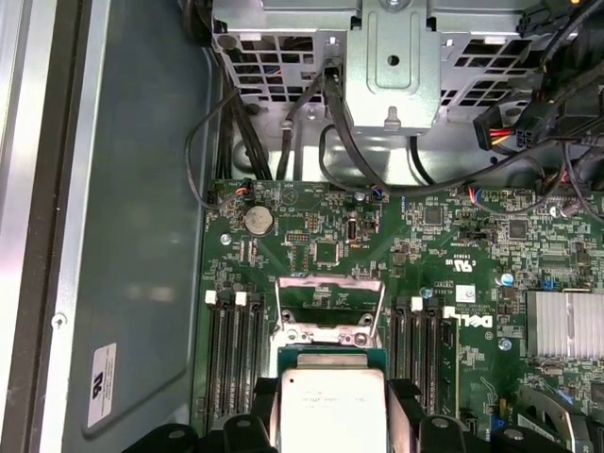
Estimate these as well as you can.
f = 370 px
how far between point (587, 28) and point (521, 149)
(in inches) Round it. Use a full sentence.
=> Measured point to point, point (587, 28) and point (521, 149) are 3 in apart.
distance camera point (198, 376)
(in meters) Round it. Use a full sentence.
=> The distance between the lens and point (198, 376) is 0.26 m.
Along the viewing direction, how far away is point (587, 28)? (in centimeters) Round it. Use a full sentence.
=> Point (587, 28) appears at a camera distance of 19 cm.
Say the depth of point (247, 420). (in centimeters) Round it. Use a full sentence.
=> The camera is separated from point (247, 420) by 11 cm.
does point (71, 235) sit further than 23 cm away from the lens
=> no
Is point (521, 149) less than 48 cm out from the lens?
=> yes
